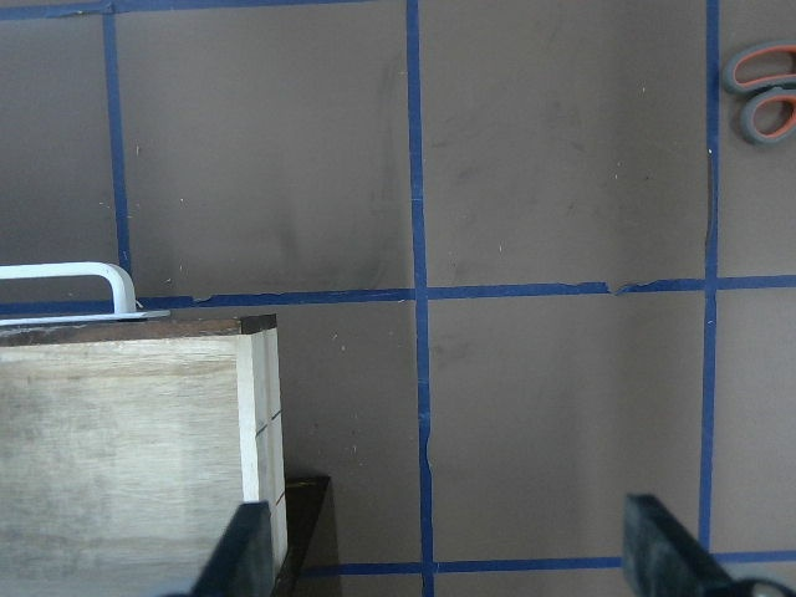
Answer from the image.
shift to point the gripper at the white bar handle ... left 17.3 cm, then up 5.1 cm
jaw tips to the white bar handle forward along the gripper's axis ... 17.2 cm
